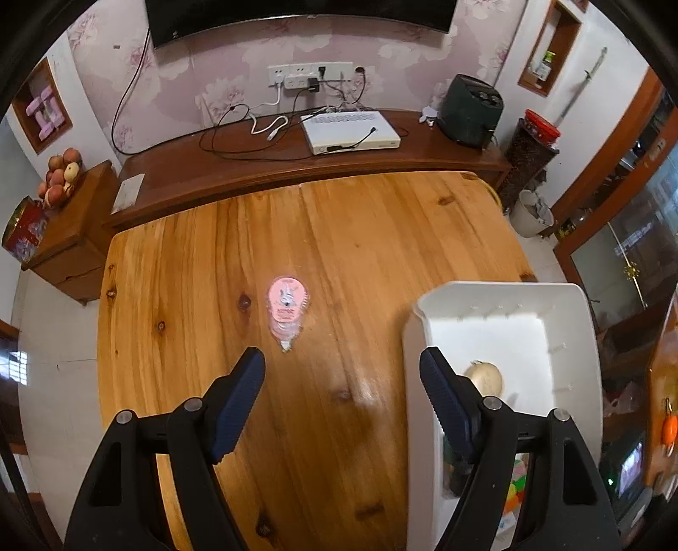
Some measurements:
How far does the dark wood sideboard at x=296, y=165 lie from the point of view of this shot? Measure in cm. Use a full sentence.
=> The dark wood sideboard at x=296, y=165 lies at roughly 78 cm from the camera.
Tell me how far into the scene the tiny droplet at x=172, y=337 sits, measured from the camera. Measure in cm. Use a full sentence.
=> I can't find the tiny droplet in this picture.
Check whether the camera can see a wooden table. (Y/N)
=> Y.
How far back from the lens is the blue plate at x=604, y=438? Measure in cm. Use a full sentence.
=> I don't see the blue plate anywhere in the frame.
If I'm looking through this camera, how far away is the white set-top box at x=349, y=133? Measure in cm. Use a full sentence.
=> The z-distance from the camera to the white set-top box at x=349, y=133 is 81 cm.
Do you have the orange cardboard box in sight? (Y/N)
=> N.
